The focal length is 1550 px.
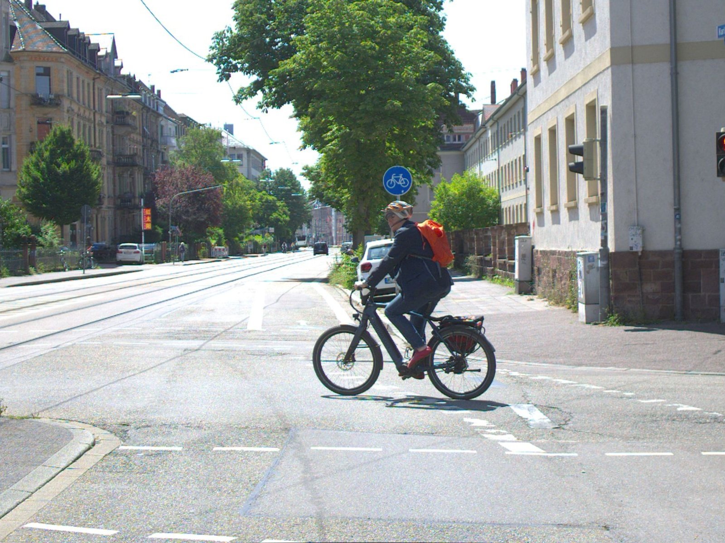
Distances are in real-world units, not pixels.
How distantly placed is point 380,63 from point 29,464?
41.8m

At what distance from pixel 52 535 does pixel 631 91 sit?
1656 cm

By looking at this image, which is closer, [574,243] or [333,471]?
[333,471]

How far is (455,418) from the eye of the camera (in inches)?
517

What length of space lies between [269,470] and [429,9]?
179 feet

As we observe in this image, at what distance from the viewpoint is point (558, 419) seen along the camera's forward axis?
13.3m

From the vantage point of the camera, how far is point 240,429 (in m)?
12.2

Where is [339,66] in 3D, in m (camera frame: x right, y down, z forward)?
(-0.78, -6.96, 52.88)

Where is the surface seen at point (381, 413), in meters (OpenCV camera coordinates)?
(0.17, 1.24, 13.66)

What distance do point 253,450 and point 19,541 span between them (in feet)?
11.3

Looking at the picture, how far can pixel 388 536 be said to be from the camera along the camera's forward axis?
8194 millimetres

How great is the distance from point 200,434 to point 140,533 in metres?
3.87

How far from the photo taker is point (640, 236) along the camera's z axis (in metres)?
23.2

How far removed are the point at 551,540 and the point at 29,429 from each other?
509 centimetres

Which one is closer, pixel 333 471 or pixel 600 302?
pixel 333 471

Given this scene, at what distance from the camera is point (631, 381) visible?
16.8 metres

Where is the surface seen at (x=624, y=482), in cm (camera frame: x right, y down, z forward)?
(170, 136, 1009)

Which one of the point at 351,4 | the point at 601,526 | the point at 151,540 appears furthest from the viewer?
the point at 351,4

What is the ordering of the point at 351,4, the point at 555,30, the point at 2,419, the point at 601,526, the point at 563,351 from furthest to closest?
the point at 351,4, the point at 555,30, the point at 563,351, the point at 2,419, the point at 601,526

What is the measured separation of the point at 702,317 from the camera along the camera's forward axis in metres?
22.9

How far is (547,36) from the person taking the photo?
33871mm

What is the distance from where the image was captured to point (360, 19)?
5279cm

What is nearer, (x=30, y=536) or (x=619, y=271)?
(x=30, y=536)
